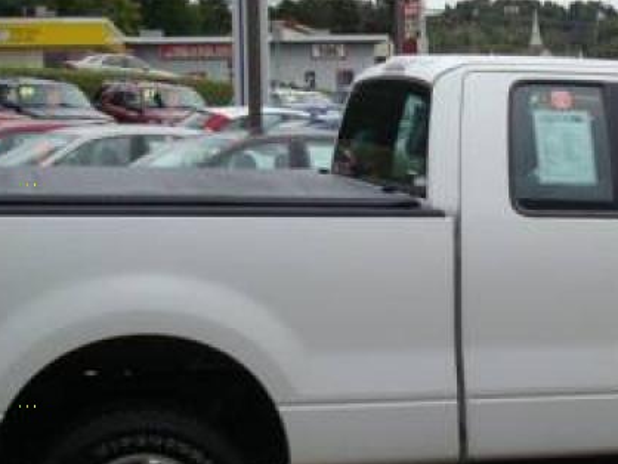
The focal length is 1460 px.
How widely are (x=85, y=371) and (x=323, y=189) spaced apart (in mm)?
1060

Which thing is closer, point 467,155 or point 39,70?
point 467,155

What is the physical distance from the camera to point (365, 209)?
16.8 ft

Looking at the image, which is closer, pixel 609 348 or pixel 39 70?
pixel 609 348

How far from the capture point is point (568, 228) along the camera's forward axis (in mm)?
5224

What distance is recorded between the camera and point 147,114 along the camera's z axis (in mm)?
37351

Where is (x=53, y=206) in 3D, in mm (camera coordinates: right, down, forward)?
(-833, -85, 4955)

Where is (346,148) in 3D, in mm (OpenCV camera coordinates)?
(170, -374, 6580)

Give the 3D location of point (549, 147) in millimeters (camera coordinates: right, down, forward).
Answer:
(888, -316, 5371)

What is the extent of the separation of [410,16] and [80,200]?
33560 millimetres

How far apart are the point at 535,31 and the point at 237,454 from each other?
52.4 feet

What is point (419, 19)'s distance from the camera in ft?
126

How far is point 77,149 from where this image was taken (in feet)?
49.5

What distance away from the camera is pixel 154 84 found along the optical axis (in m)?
42.2

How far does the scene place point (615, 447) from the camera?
17.4 ft

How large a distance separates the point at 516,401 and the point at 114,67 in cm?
6410

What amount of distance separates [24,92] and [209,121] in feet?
37.1

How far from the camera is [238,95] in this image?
115ft

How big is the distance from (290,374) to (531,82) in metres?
1.44

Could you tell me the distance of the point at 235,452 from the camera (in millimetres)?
5154
